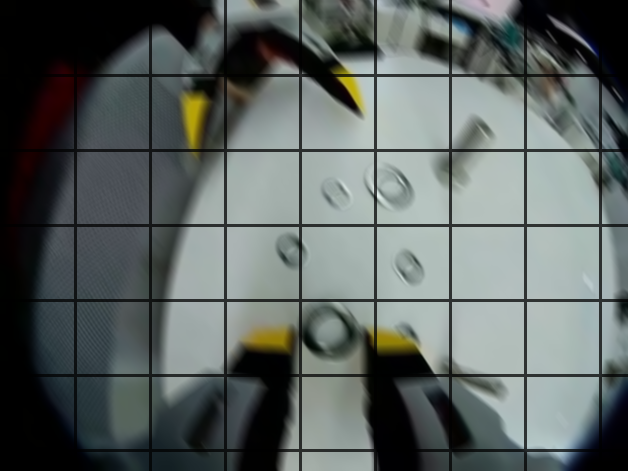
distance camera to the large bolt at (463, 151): 12.3 cm
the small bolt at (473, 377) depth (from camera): 7.3 cm
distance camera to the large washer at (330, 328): 12.5 cm
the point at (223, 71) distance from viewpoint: 12.0 cm
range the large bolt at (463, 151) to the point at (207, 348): 24.2 cm
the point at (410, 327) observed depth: 12.3 cm
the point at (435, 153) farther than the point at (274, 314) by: 4.2 cm
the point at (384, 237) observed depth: 14.4 cm
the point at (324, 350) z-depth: 12.0 cm
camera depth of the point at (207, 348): 12.0 cm
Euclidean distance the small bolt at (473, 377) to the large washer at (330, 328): 9.7 cm
